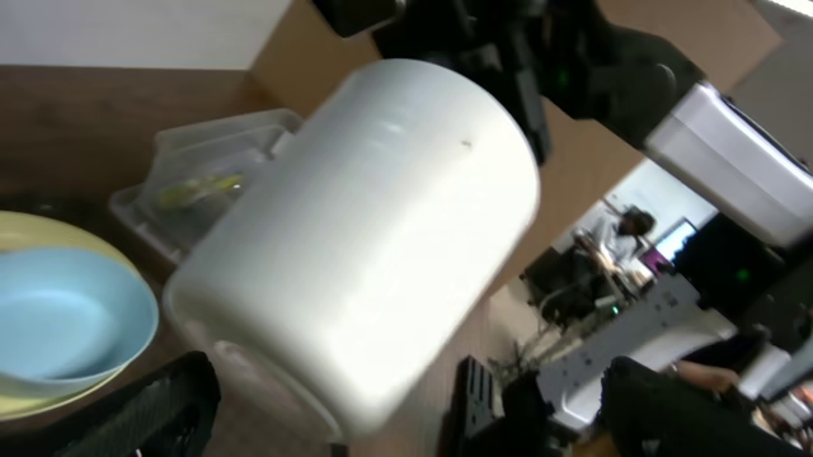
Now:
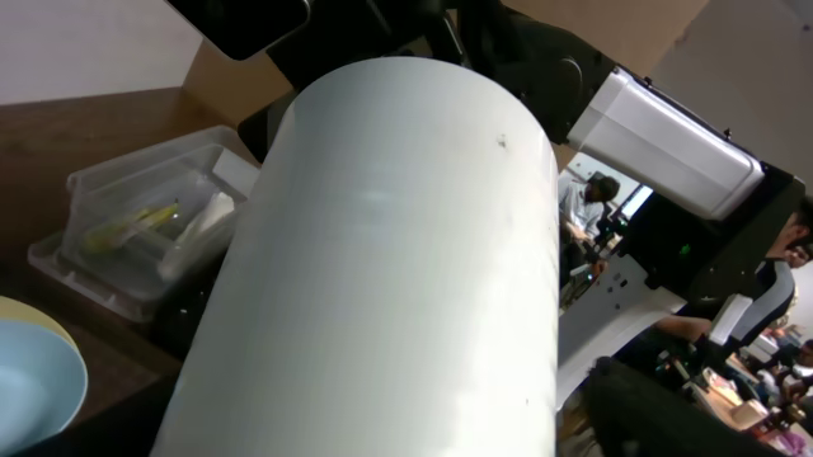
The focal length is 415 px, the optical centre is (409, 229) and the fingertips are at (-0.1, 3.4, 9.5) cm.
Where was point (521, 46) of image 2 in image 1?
[616, 51]
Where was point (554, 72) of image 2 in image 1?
[647, 78]
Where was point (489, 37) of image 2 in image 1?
[585, 42]
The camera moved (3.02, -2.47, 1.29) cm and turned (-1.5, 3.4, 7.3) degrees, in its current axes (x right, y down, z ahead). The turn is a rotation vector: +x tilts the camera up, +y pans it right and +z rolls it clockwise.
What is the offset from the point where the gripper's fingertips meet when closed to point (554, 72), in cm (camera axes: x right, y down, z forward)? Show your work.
Match in image 1: (647, 78)
Lens distortion: small
Corrected for the turn = (647, 78) rotated by (1.5, -3.4, -7.3) degrees = (597, 43)
Disparity in x = 597 − 554 = 43 px
Pixels from centre = 597 − 409 = 188 px
Depth = (focal length × move right − pixels from centre × move ahead) ÷ disparity = (415 × 3.02 − 188 × 1.29) ÷ 43 = (1253.3 − 242.52) ÷ 43 = 1010.78 ÷ 43 = 23.5 cm
Right of the camera = (x − centre x) × depth ÷ focal length = (554 − 409) × 23.5 ÷ 415 = 8.2 cm
Down from the camera = (y − centre y) × depth ÷ focal length = (72 − 229) × 23.5 ÷ 415 = -8.9 cm
Offset = (right, down, depth) − fingertips = (8.2, -8.9, 23.5) − (-0.1, 3.4, 9.5) = (8.3, -12.3, 14.0) cm
Is that point where the fingertips would close? no
